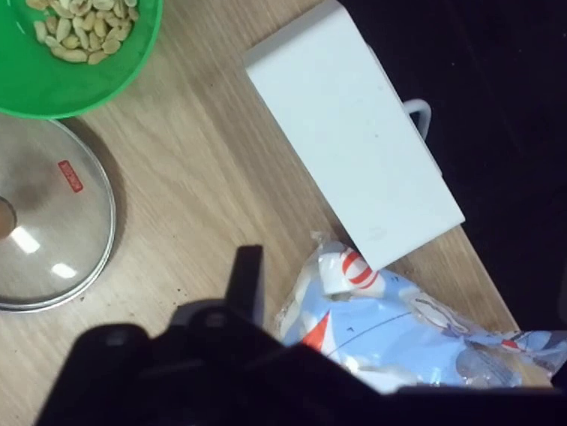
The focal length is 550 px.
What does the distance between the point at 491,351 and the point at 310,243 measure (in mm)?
184

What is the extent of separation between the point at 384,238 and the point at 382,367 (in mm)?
92

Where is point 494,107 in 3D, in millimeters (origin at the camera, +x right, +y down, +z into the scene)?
(461, -231, 1172)

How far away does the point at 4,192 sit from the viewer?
0.439m

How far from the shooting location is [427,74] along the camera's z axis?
115.3cm

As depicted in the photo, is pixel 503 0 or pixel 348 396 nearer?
pixel 348 396

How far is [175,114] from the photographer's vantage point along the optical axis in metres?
0.420

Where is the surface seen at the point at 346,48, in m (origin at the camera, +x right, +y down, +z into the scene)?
(0.040, -0.105, 0.348)

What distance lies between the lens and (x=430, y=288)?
17.86 inches

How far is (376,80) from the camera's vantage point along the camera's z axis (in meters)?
0.352

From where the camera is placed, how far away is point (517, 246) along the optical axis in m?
1.259

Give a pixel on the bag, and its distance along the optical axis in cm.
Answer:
[394, 330], 39.0 cm

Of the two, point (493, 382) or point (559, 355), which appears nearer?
point (559, 355)

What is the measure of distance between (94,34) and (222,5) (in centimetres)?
9.2

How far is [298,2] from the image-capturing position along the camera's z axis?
39.3 centimetres

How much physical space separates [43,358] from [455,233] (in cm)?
36.1

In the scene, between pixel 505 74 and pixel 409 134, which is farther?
pixel 505 74

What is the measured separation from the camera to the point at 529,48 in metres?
1.136
